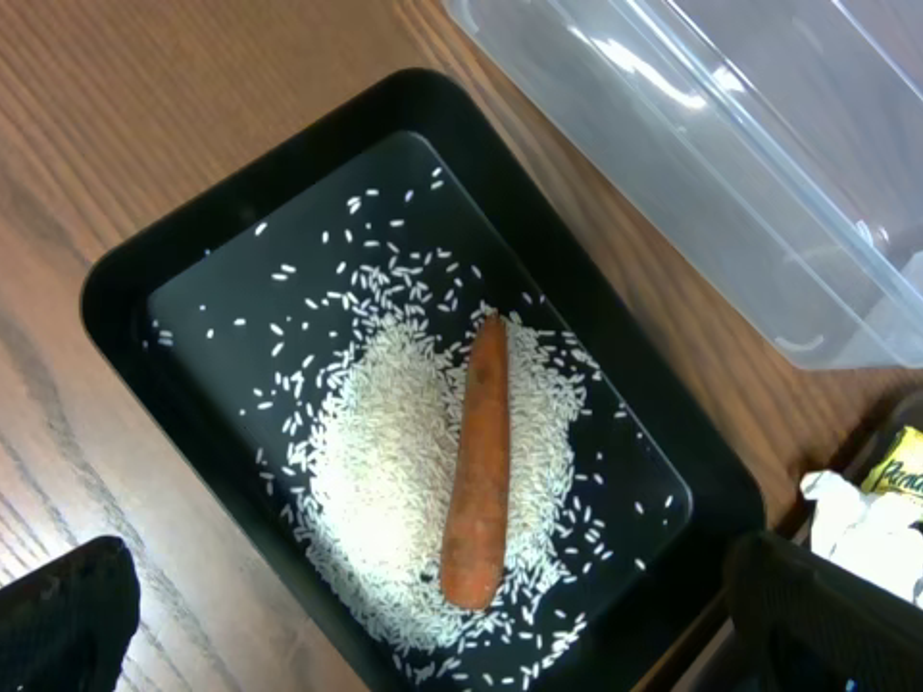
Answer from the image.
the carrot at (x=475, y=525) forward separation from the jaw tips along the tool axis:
133 mm
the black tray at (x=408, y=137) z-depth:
306 mm
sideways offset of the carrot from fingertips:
right by 21 mm
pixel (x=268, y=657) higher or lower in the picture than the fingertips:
lower
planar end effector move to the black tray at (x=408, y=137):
left by 9 mm / up by 30 mm
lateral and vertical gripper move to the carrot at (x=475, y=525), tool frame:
right by 21 mm / down by 112 mm
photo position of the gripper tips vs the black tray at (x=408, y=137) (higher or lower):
lower
